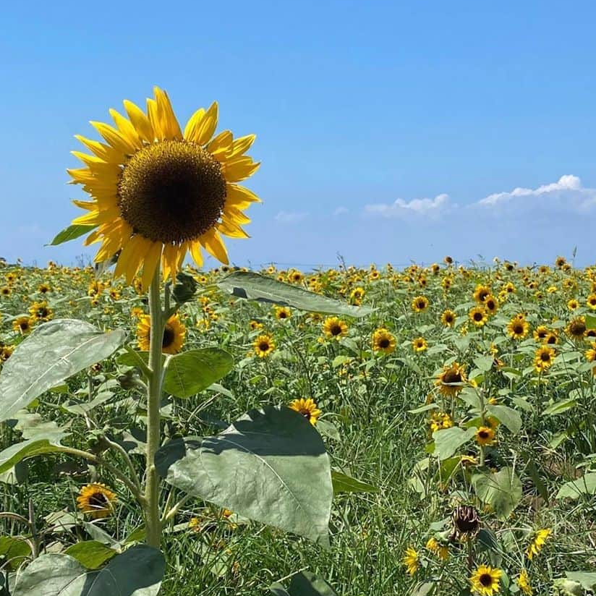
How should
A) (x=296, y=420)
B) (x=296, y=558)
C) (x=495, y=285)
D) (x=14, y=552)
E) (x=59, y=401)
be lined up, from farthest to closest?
(x=495, y=285), (x=59, y=401), (x=296, y=558), (x=14, y=552), (x=296, y=420)

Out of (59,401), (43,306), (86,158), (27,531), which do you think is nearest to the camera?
(86,158)

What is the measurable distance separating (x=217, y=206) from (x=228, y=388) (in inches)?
115

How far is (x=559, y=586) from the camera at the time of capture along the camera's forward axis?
2.07 metres

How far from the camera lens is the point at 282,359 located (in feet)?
15.8

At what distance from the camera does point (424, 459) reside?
3.34m

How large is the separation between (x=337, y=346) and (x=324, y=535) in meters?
4.53

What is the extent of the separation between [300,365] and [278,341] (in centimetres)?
61

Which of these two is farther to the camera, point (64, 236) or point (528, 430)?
point (528, 430)

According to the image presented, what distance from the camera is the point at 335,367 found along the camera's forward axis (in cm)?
487

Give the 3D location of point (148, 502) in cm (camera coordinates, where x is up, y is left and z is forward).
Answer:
(-39, 29, 153)

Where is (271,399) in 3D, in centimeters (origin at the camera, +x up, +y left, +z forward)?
(-56, 15, 438)

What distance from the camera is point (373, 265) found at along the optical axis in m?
10.9

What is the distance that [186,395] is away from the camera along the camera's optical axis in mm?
1603

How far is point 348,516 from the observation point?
3.05 m

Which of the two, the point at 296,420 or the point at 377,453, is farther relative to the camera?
the point at 377,453

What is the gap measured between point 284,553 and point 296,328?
3685mm

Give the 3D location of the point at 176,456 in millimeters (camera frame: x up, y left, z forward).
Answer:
(-265, 204, 1327)

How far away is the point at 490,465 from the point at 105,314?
9.89 feet

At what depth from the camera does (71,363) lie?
1.29 meters

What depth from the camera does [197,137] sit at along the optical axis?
1.75m

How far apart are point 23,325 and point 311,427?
352cm
